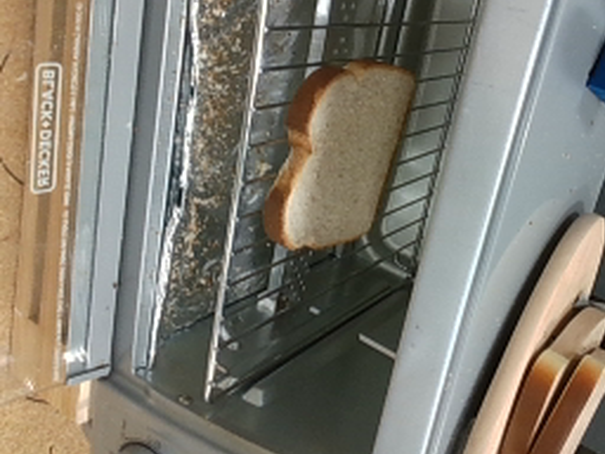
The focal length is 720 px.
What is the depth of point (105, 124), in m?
0.33
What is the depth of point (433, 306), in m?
0.31
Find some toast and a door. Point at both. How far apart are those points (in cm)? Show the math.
Toast: pixel (332, 152), depth ≈ 35.9 cm
Door: pixel (86, 152), depth ≈ 33.4 cm
Difference across the image ≈ 11.1 cm
Depth difference = 35.9 − 33.4 = 2.5 cm
Straight-line distance = √(difference across the image² + depth difference²) = √(11.1² + 2.5²) = 11.4 cm
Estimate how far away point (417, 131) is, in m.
0.52
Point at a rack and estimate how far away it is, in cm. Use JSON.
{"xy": [402, 34], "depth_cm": 48.6}
